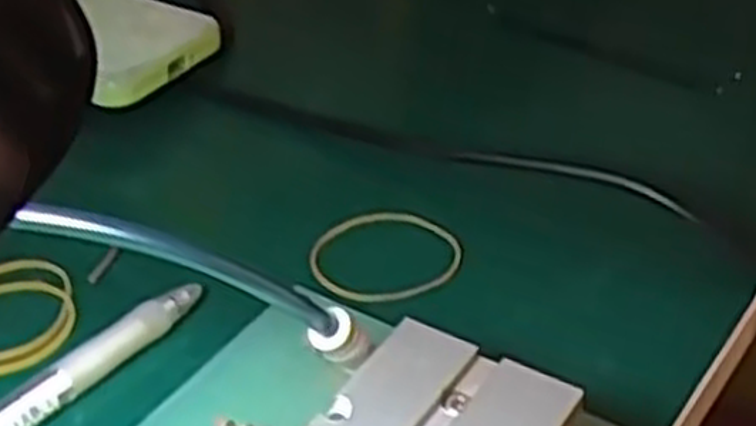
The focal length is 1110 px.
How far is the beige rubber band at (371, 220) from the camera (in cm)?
37.3
